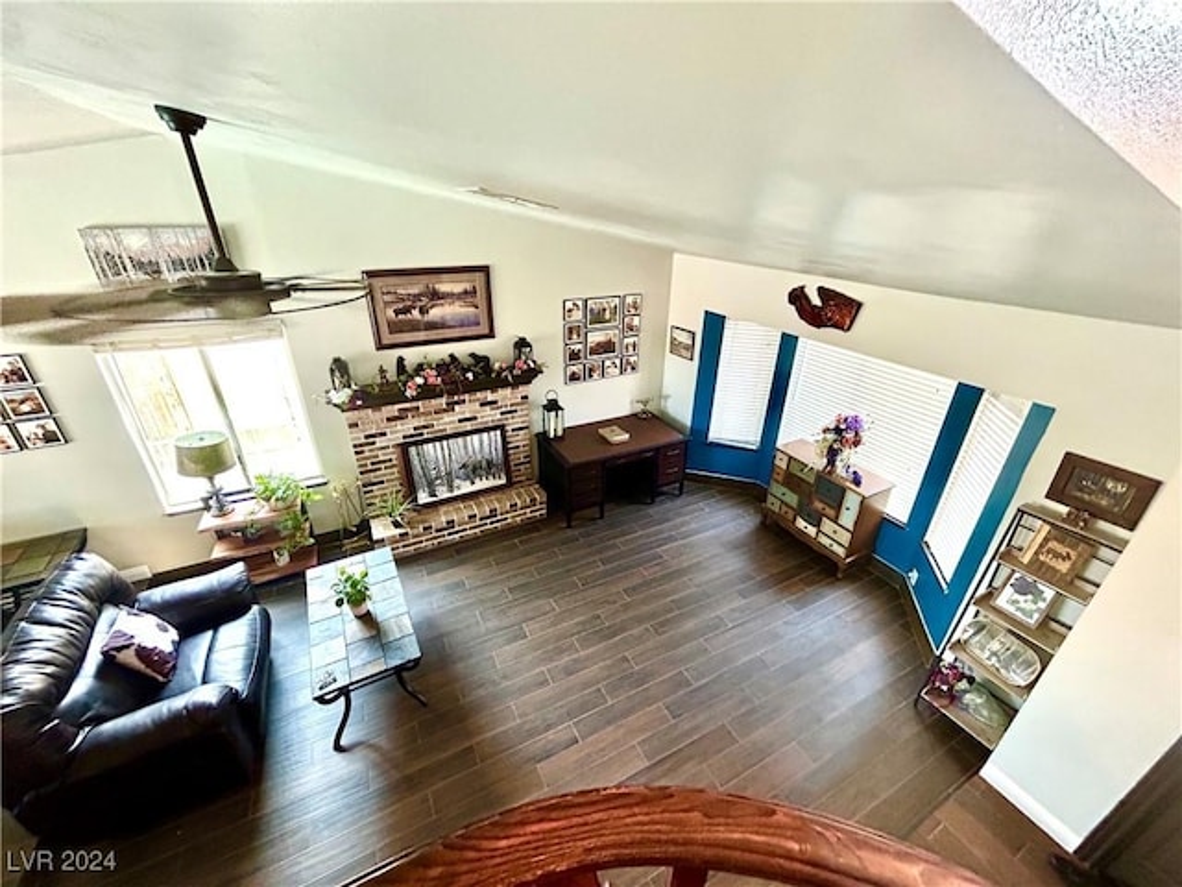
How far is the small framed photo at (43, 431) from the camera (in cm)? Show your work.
Opposite edges: (19, 436), (62, 430)
Real size ≈ 28.4 cm
Size in the image = √((62 - 19)² + (436 - 430)²) = 43 px
Focal length ≈ 490 px
Depth = focal length × real size / size in the image = 490 × 28.4 / 43 = 323.6 cm
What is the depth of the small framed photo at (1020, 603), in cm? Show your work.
Opposite edges: (1002, 587), (1048, 611)
Real size ≈ 26.7 cm
Size in the image = √((1048 - 1002)² + (611 - 587)²) = 52 px
Depth = focal length × real size / size in the image = 490 × 26.7 / 52 = 251.6 cm
